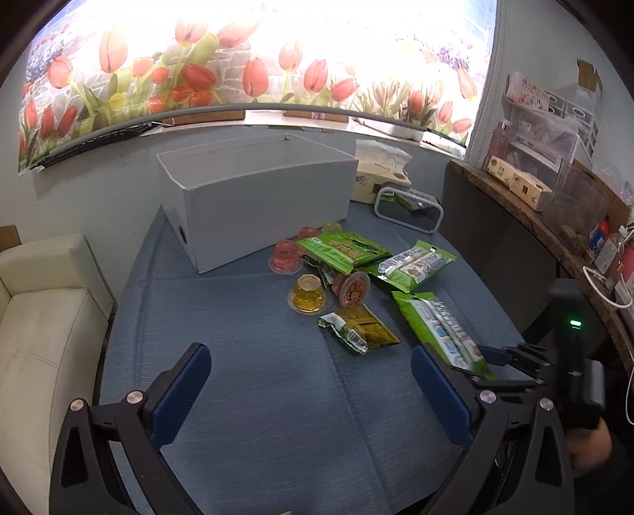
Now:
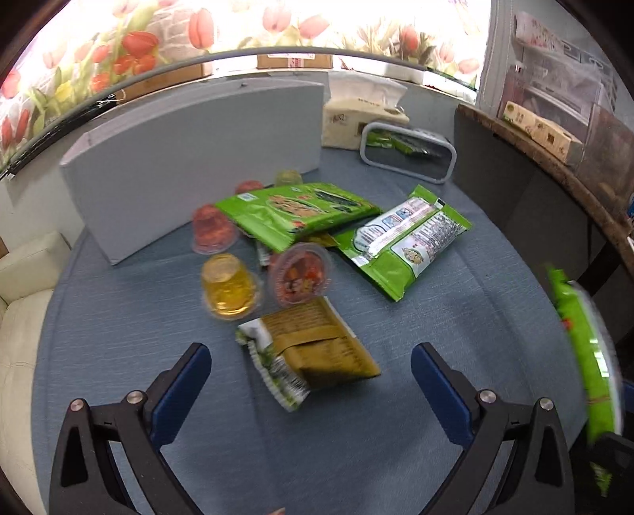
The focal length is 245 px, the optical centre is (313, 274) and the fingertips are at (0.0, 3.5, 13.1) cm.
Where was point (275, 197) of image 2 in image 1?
[332, 242]
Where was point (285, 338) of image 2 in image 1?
[353, 321]
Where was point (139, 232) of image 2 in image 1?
[226, 252]
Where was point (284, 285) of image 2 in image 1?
[347, 294]
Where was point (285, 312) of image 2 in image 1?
[348, 309]
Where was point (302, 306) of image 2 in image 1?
[355, 307]
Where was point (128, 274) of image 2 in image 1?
[217, 282]
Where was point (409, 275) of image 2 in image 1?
[412, 281]
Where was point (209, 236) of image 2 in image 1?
[284, 262]
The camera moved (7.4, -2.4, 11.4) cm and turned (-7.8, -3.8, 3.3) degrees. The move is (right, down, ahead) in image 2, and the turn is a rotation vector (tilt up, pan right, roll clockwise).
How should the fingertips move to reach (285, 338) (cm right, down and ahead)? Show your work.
In image 1: (353, 321)
Lens distortion: small
Without the rotation = (353, 321) rotated by (7.8, 3.8, -3.3) degrees = (371, 285)
Shift in x = 371 − 285 = 86 px
Pixels from centre = 371 − 313 = 58 px
Depth = (focal length × move right − pixels from centre × move ahead) / shift = (245 × 7.4 − 58 × 11.4) / 86 = (1813 − 661.2) / 86 = 1151.8 / 86 = 13.4 cm
Right of the camera = (x − centre x) × depth / focal length = (285 − 313) × 13.4 / 245 = -1.5 cm
Down from the camera = (y − centre y) × depth / focal length = (338 − 274) × 13.4 / 245 = 3.5 cm
Offset = (right, down, depth) − fingertips = (-1.5, 3.5, 13.4) − (0.0, 3.5, 13.1) = (-1.5, 0.0, 0.3) cm
If I closed now, would that point be between the fingertips? yes
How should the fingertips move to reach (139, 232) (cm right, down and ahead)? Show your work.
In image 1: (226, 252)
Lens distortion: too large to triangulate
Estimated depth ≈ 19.1 cm
Right of the camera ≈ -16.9 cm
Down from the camera ≈ -4.1 cm
Offset = (right, down, depth) − fingertips = (-16.9, -4.1, 19.1) − (0.0, 3.5, 13.1) = (-16.9, -7.6, 6.0) cm
If I closed now, would that point be between the fingertips? no
